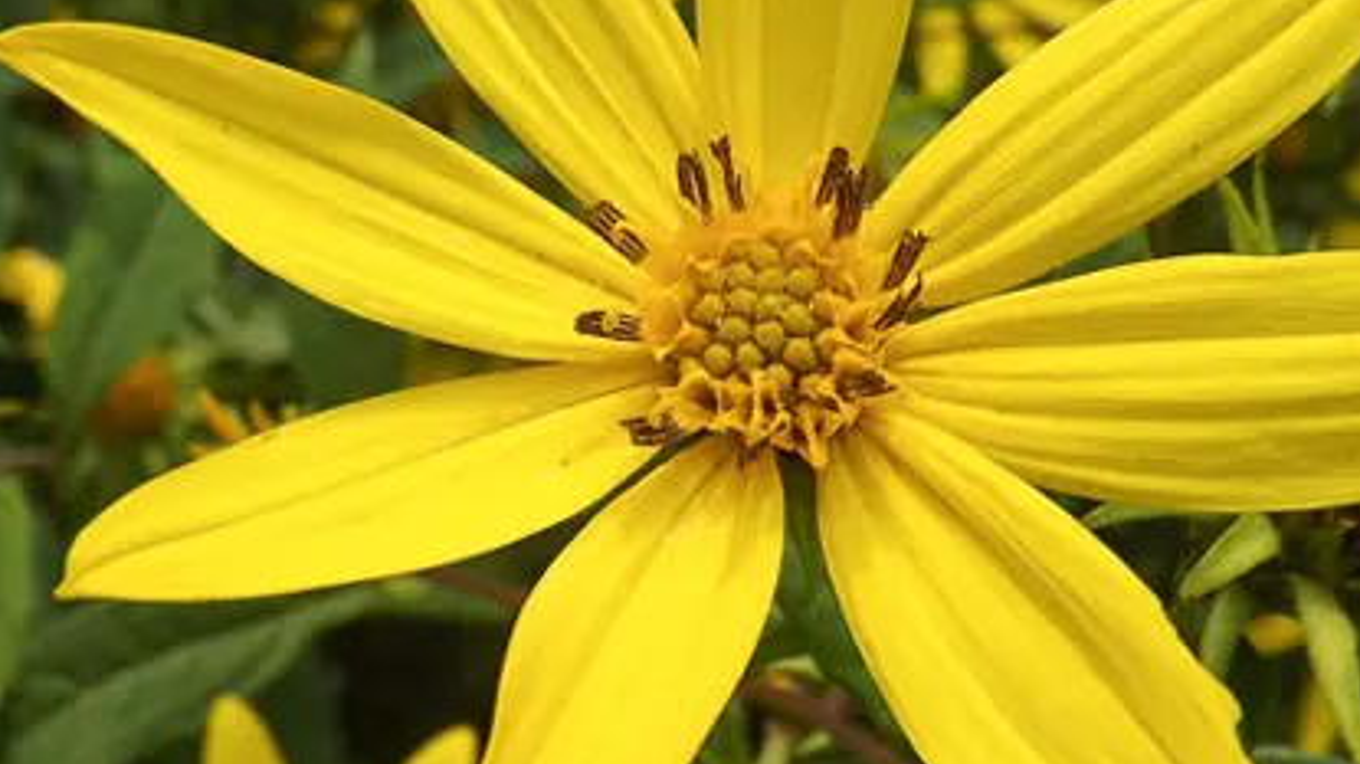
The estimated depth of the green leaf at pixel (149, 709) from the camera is 0.17 metres.
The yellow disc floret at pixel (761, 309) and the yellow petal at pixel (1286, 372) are 0.03 metres apart.
